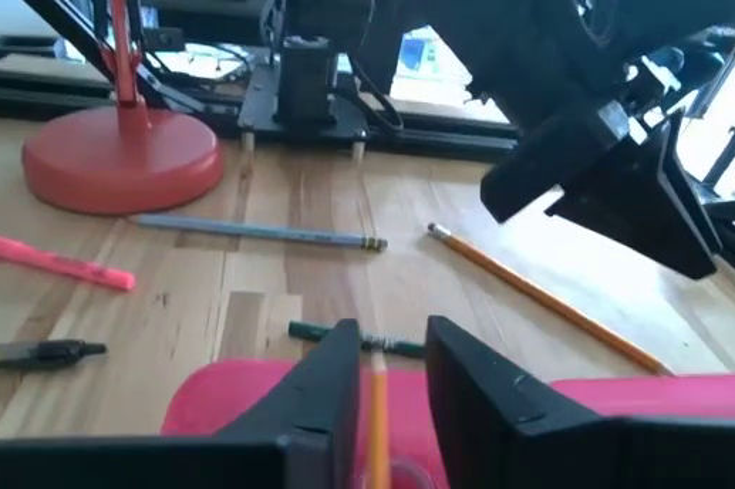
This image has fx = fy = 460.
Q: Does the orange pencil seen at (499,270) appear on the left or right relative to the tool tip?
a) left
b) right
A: b
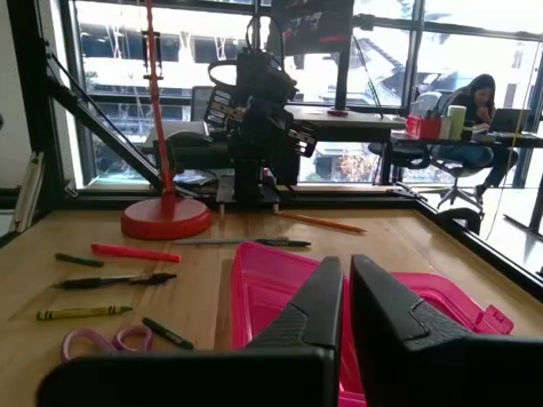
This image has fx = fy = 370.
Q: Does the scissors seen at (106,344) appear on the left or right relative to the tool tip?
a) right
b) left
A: b
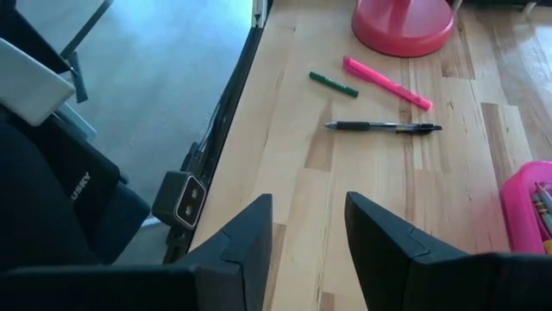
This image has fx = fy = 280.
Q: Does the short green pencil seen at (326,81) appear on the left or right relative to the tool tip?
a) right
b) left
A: a
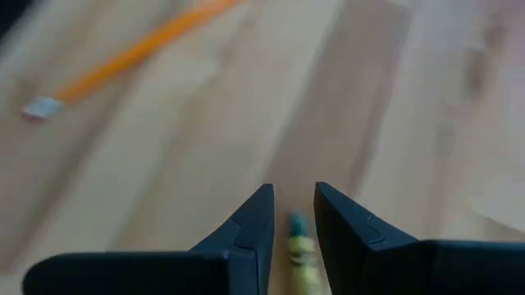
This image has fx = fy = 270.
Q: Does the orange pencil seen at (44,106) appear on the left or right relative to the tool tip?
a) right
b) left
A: b
